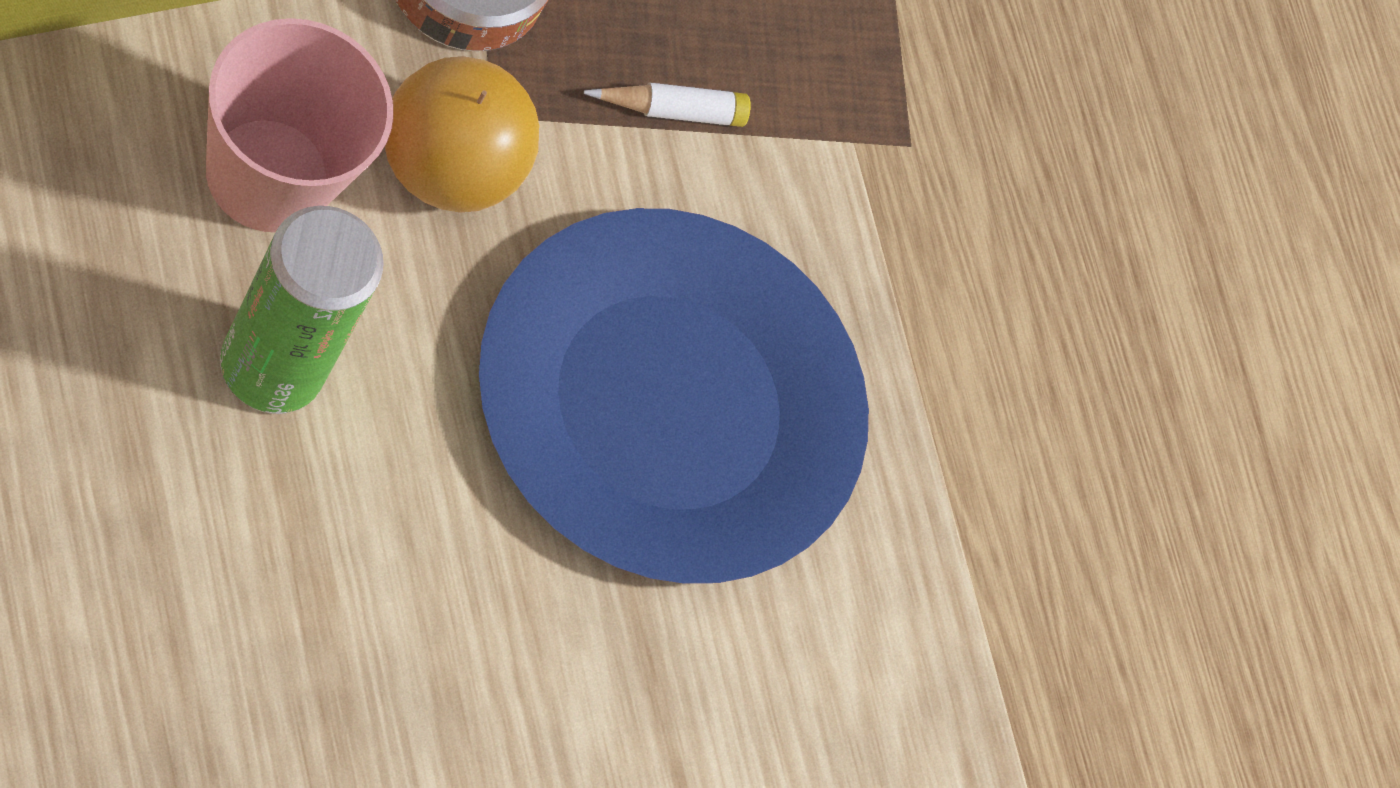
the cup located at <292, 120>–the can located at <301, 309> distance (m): 0.19
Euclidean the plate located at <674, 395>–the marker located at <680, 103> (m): 0.16
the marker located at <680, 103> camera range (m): 1.98
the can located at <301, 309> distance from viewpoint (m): 1.75
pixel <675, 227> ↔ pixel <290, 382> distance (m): 0.24
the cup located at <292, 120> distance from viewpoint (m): 1.92
